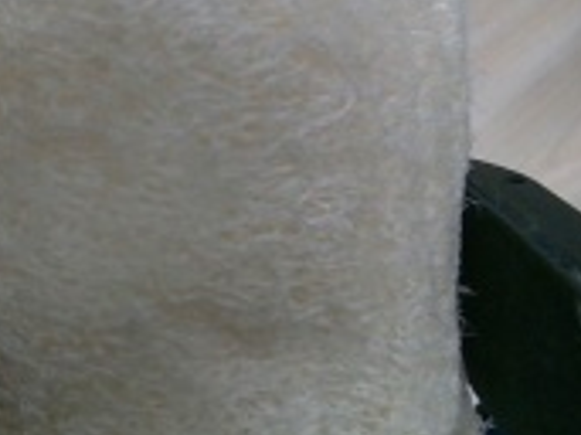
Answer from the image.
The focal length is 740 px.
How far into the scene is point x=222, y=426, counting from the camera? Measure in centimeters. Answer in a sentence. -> Relative to the camera, point x=222, y=426 sits at a depth of 7.2 centimeters.
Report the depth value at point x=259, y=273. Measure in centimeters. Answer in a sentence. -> From the viewpoint of this photo, point x=259, y=273 is 7.0 centimeters away.
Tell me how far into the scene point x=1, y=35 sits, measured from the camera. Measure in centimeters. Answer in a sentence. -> Point x=1, y=35 sits 6.4 centimeters from the camera.
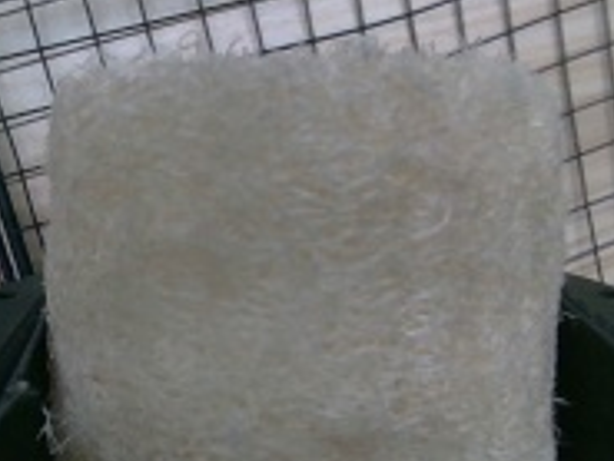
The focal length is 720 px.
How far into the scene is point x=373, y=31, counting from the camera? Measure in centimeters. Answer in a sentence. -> Relative to the camera, point x=373, y=31 sits at a depth of 18.5 centimeters.
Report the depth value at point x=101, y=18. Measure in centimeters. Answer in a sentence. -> From the viewpoint of this photo, point x=101, y=18 is 16.8 centimeters away.
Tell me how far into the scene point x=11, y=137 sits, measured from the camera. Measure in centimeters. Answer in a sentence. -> Point x=11, y=137 sits 16.5 centimeters from the camera.
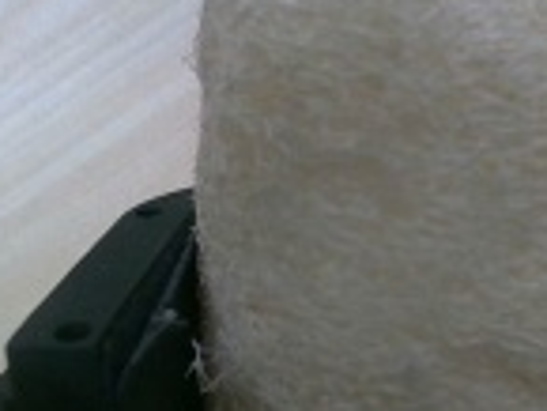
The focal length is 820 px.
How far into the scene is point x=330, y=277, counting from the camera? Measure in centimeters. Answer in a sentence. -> Relative to the camera, point x=330, y=277 sits at a depth of 7.1 centimeters.
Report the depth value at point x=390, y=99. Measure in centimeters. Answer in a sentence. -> From the viewpoint of this photo, point x=390, y=99 is 6.6 centimeters away.
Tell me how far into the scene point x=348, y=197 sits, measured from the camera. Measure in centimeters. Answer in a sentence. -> Point x=348, y=197 sits 6.9 centimeters from the camera.
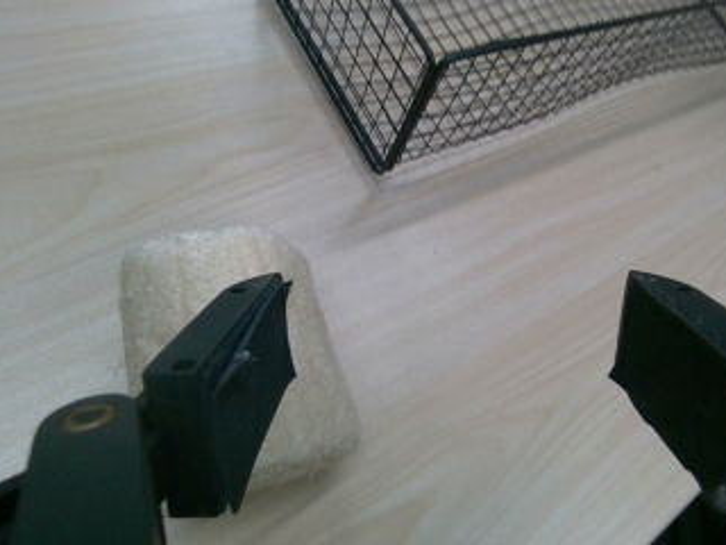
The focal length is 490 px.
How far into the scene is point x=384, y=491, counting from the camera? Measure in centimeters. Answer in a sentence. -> Relative to the camera, point x=384, y=491 sits at a depth of 19.4 centimeters.
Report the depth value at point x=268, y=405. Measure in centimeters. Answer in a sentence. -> From the viewpoint of this photo, point x=268, y=405 is 9.1 centimeters away.
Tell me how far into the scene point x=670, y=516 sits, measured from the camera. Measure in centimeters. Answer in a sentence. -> Point x=670, y=516 sits 21.4 centimeters from the camera.
